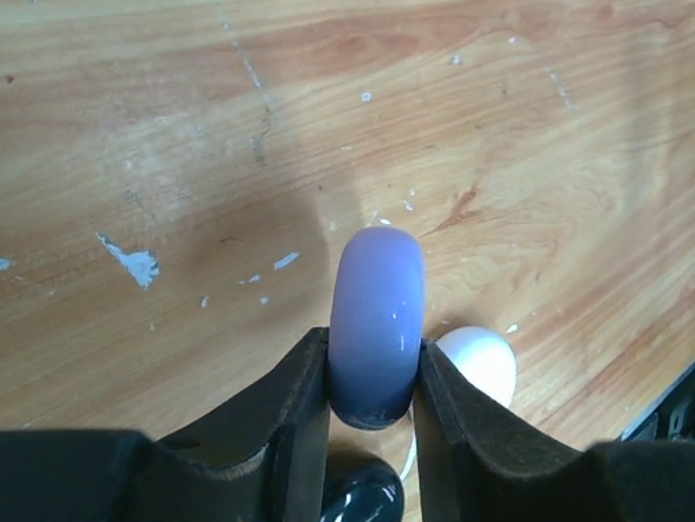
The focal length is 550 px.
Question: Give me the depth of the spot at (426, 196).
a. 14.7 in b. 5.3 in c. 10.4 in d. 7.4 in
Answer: d. 7.4 in

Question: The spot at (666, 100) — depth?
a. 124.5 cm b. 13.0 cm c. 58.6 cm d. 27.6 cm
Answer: d. 27.6 cm

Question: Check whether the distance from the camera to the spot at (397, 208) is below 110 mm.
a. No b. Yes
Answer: a. No

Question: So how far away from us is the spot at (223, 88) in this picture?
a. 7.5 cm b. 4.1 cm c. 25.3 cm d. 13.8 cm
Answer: d. 13.8 cm

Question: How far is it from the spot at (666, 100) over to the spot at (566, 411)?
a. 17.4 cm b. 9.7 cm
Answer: a. 17.4 cm

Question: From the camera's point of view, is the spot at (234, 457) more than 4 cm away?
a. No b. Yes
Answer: b. Yes

